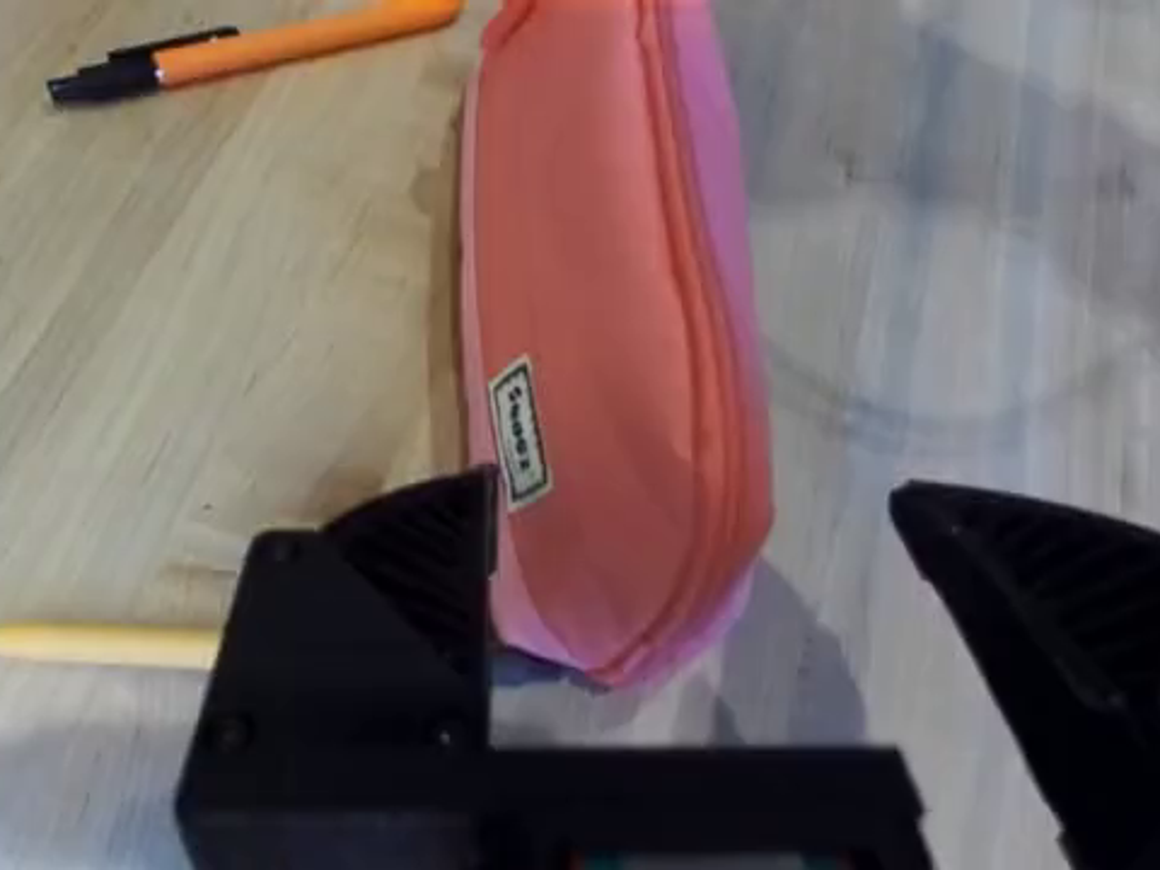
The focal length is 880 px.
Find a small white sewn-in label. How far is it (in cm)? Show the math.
Position in the image: (520, 445)
Edge pixels: (507, 371), (531, 502)
Apparent size = sqrt((531 - 507)**2 + (502 - 371)**2) = 133 px
Physical size ~ 3.6 cm
Depth = focal length * physical size / apparent size = 880 * 3.6 / 133 = 23.8 cm
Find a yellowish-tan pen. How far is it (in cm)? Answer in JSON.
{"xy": [42, 641], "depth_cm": 21.5}
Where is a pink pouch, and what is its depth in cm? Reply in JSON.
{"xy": [612, 341], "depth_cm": 20.5}
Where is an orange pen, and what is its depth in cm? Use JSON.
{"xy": [204, 56], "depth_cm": 28.7}
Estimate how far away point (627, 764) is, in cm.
9.6
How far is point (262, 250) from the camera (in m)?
0.276
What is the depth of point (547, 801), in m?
0.093
